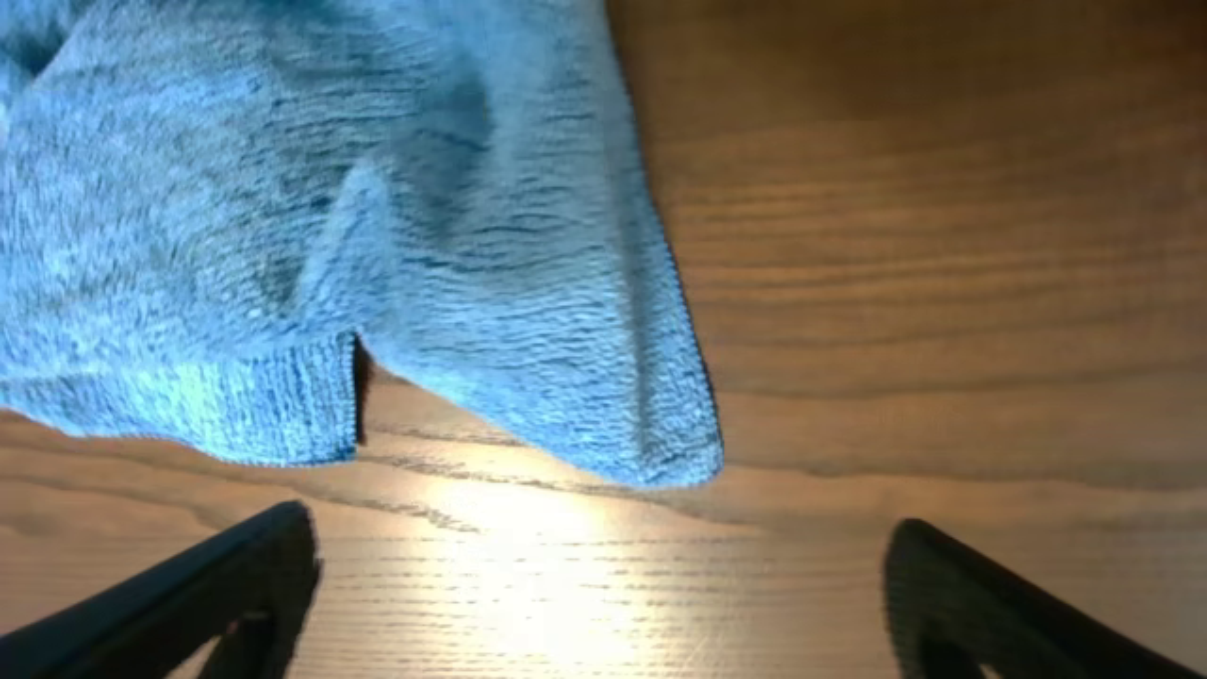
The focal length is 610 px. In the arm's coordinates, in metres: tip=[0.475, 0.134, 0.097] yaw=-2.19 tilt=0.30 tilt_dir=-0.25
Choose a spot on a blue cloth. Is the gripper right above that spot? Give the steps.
Blue cloth: pixel (312, 172)
Going straight down, the gripper lands at: (633, 404)
Gap right in the picture ≈ -0.100 m
Gap up in the picture ≈ 0.070 m
Picture right, in the arm's axes = (cos(yaw), sin(yaw)) = (cos(-2.19), sin(-2.19)) = (-0.580, -0.814)
Picture up, in the arm's axes = (-sin(yaw), cos(yaw)) = (0.814, -0.580)
Move = gap right × picture right + gap up × picture up = -0.100 × (-0.580, -0.814) + 0.070 × (0.814, -0.580) = (0.115, 0.041) m
New position = tip + move = (0.475, 0.134) + (0.115, 0.041) = (0.590, 0.175) m
Distance to move = √(0.115² + 0.041²) = 0.122 m
Lined up (within 0.02 m)? 0.122 ≥ 0.02, so no
